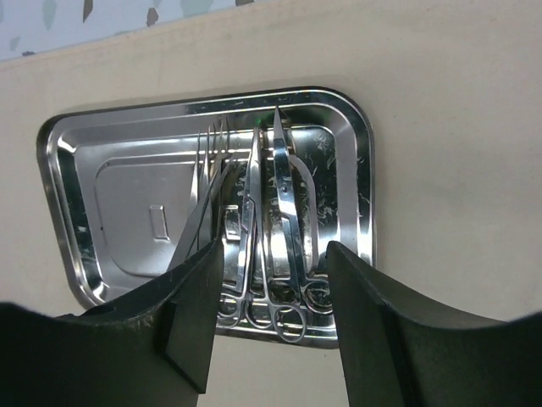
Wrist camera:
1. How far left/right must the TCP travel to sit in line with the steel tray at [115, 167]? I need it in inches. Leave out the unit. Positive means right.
-4.7
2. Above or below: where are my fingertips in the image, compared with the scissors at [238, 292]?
above
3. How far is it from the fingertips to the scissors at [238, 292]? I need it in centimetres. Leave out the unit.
10.3
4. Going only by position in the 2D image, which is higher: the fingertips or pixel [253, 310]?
the fingertips
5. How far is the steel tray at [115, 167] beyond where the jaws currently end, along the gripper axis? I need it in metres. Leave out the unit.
0.098
